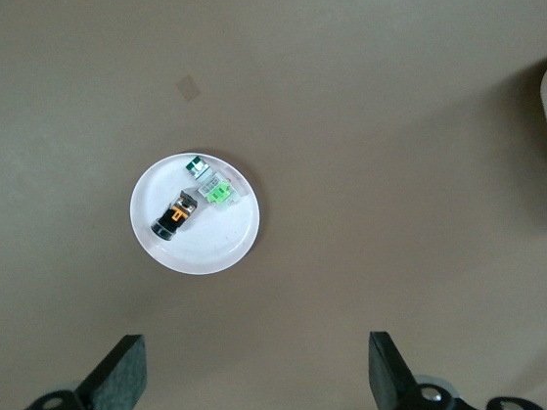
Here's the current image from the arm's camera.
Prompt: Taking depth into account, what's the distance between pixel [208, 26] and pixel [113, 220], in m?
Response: 0.310 m.

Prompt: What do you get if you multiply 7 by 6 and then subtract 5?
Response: You get 37.

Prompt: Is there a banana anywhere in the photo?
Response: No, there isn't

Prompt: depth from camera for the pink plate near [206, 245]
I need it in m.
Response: 0.582 m.

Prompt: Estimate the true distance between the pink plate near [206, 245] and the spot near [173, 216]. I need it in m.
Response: 0.076 m.

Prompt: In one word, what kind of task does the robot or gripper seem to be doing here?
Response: Grasping

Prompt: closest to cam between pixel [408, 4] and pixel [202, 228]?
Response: Pixel [408, 4].

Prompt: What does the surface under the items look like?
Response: It is a plain, smooth, greyish-beige surface.

